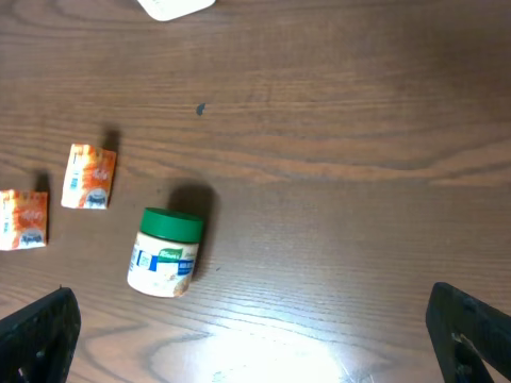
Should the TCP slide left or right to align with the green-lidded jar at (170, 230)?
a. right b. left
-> b. left
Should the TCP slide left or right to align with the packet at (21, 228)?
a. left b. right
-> a. left
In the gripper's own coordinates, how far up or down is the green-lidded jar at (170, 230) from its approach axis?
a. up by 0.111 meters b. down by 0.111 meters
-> b. down by 0.111 meters
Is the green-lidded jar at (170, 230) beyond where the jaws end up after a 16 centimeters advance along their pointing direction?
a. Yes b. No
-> a. Yes
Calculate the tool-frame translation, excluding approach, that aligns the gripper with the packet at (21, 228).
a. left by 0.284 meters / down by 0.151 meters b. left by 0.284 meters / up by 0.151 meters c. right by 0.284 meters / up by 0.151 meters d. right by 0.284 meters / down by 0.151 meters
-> a. left by 0.284 meters / down by 0.151 meters
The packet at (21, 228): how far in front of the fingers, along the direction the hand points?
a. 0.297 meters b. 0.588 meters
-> a. 0.297 meters
